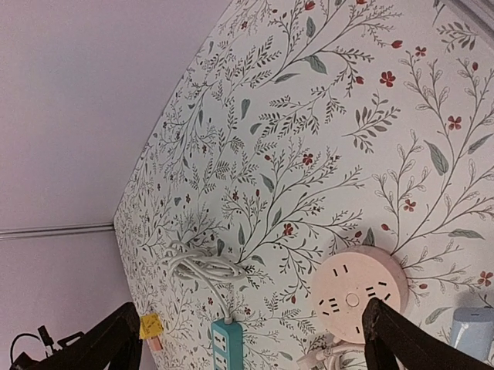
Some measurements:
Operator: A person faces the camera. To push the teal power strip toward the round pink socket, which way should they slide it, their right or left?
1. right 2. left
Robot: 2.
Operator: After a horizontal flip of the image, would the teal power strip sit on the right side of the round pink socket?
1. no 2. yes
Robot: 2.
Operator: If the gripper traveled in a straight line from the camera to each object, which trip would be shorter, the teal power strip or the round pink socket?
1. the round pink socket 2. the teal power strip
Robot: 1.
